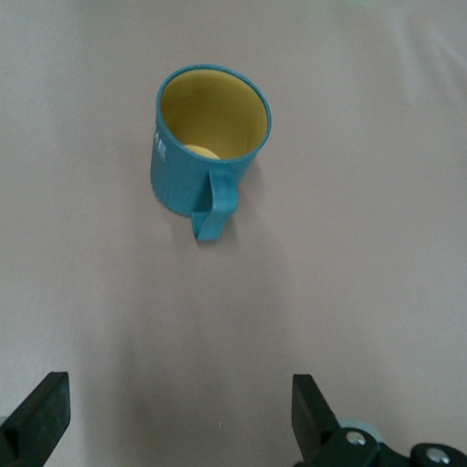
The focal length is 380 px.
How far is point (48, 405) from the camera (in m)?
0.13
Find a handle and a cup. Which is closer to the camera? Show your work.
Handle: pixel (219, 203), depth ≈ 25.0 cm
Cup: pixel (213, 114), depth ≈ 30.4 cm
Comparison: 25.0 < 30.4
Answer: handle
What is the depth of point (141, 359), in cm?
27.6
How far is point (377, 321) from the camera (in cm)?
32.8
